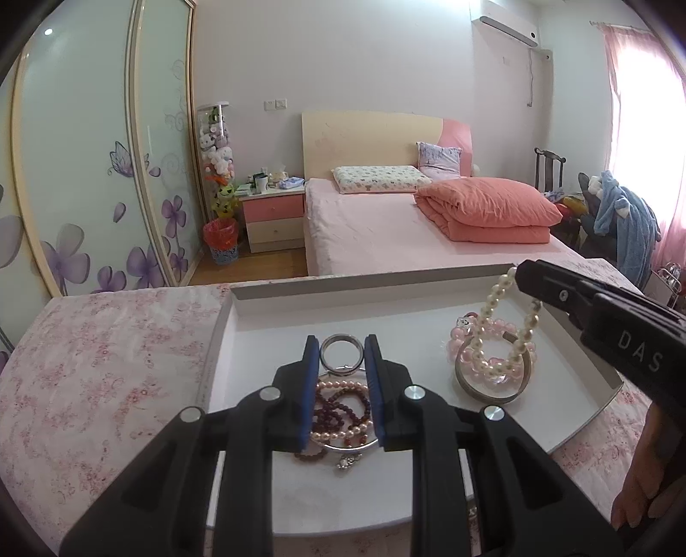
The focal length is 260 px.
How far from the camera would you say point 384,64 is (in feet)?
5.218

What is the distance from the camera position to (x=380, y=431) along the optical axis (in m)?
0.069

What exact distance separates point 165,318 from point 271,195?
1621 millimetres

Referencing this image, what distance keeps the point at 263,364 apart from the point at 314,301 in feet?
0.264

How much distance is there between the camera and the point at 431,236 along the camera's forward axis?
1149mm

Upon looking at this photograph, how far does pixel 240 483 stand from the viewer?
0.042 meters

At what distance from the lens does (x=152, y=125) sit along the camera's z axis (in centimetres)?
103.7

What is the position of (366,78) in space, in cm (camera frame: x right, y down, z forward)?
(19.5, -160.7, 165.2)

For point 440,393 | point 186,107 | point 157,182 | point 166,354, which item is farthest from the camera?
point 186,107

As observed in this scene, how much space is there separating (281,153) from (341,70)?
0.847 m

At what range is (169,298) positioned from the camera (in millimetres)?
278

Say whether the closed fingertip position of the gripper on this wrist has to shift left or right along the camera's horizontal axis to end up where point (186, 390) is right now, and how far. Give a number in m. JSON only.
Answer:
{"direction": "left", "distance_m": 0.128}

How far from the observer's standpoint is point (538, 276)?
110 mm

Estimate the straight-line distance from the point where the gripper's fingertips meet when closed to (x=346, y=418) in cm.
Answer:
6.6

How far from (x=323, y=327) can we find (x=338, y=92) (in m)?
2.099

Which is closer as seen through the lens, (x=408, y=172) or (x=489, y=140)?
(x=408, y=172)

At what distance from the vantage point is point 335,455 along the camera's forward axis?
140 mm

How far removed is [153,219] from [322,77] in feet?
5.210

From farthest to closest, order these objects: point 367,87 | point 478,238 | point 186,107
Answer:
point 367,87 → point 186,107 → point 478,238

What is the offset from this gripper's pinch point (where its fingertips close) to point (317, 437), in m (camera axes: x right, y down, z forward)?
(-0.015, 0.063, 0.011)

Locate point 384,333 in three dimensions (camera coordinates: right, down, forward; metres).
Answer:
(0.038, 0.049, 0.233)

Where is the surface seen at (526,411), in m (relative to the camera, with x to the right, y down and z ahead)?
(0.145, 0.104, 0.150)

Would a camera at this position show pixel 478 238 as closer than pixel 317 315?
No

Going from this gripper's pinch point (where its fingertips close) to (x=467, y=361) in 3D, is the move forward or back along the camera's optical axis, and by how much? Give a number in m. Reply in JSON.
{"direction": "forward", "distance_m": 0.062}

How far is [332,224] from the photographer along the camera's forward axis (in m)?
1.242

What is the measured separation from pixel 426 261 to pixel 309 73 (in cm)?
174.5

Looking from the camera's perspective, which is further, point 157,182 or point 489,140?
point 489,140
